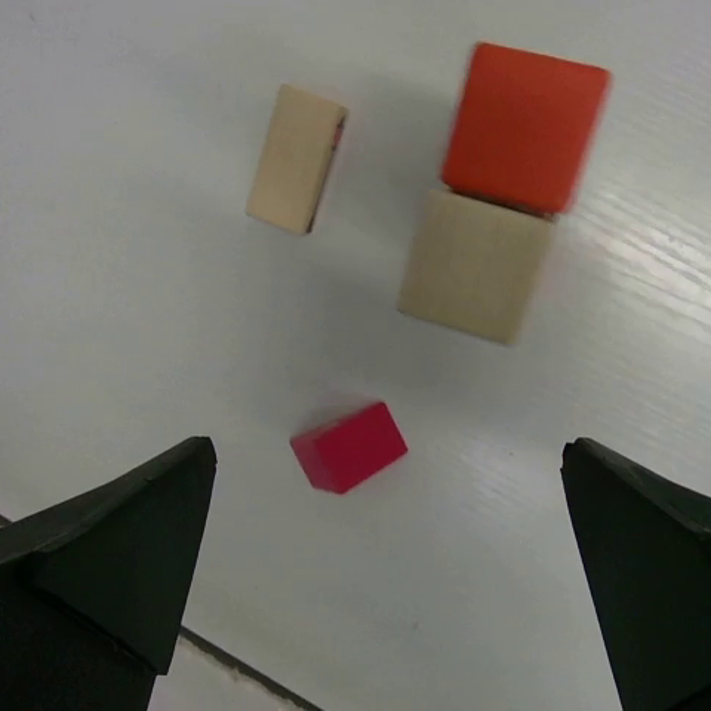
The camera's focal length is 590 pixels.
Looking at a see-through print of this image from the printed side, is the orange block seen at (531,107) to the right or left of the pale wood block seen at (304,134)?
right
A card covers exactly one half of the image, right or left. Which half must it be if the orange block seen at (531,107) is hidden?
right
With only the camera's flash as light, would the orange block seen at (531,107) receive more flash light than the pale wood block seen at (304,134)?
yes
